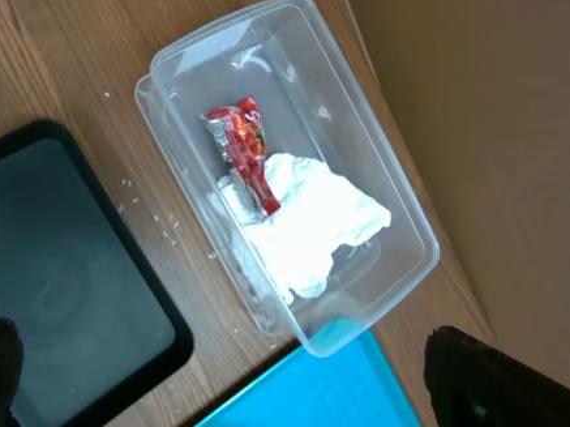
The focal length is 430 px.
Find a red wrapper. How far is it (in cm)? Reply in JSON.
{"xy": [234, 120], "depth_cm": 46.5}
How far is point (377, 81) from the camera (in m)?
0.580
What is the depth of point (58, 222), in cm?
41.8
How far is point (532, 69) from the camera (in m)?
0.406
